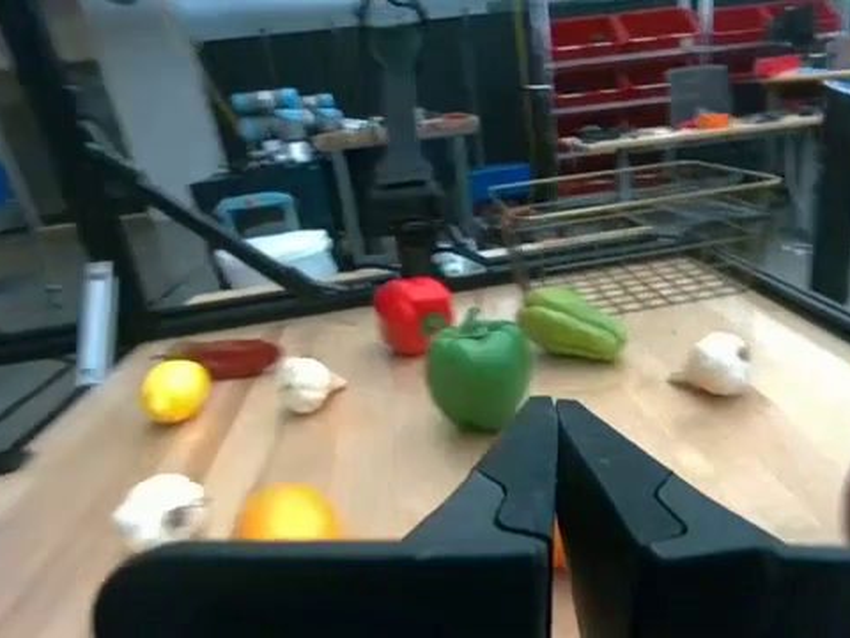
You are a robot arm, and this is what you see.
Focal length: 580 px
### I need to know whether the green pepper seen at (565, 325) is less than 20 cm from the hand's fingertips.
[a] Yes
[b] No
[b] No

### By how much should the gripper move forward to bring its tips level with the white garlic bulb seen at (716, 369)?
[a] 20.7 cm
[b] 29.2 cm
[b] 29.2 cm

### how far left or right do the fingers have to go to be in line with the white garlic bulb seen at (716, 369)
[a] 14.5 cm to the left
[b] 14.5 cm to the right
[b] 14.5 cm to the right

